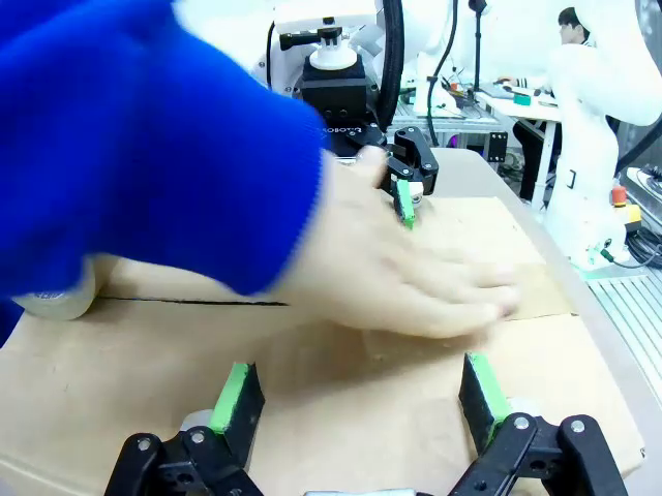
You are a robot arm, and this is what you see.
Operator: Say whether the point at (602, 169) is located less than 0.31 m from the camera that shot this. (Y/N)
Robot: N
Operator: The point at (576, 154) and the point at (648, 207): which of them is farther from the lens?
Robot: It's the point at (648, 207).
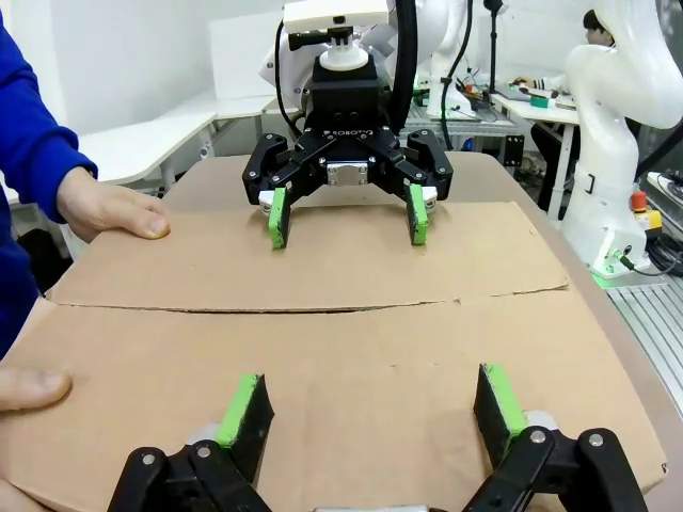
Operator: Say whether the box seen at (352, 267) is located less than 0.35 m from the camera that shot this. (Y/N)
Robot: Y
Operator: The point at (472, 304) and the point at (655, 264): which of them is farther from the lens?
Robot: It's the point at (655, 264).
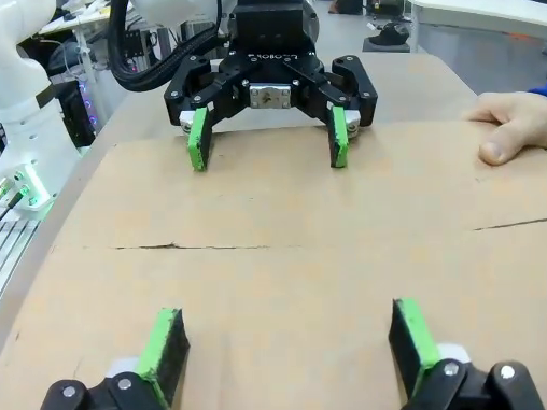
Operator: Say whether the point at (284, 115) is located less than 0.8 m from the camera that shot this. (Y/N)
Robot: Y
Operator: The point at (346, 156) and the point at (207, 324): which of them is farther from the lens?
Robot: It's the point at (346, 156).
